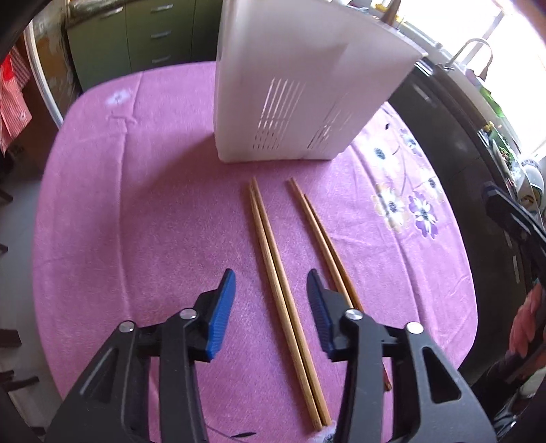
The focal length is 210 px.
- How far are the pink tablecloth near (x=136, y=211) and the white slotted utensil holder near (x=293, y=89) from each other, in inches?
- Approximately 6.1 inches
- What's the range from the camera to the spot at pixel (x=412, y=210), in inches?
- Approximately 9.1 inches
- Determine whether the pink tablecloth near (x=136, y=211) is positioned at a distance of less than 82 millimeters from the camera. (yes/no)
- No
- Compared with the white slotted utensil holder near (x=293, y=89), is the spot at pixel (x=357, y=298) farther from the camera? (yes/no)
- Yes
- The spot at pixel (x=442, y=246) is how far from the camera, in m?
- Approximately 0.228 meters
